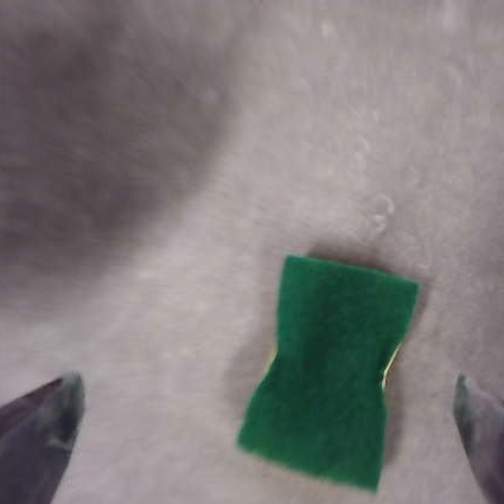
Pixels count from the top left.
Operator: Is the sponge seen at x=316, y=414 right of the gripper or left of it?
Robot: Right
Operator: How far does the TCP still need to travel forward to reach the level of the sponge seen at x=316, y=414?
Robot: About 9 cm
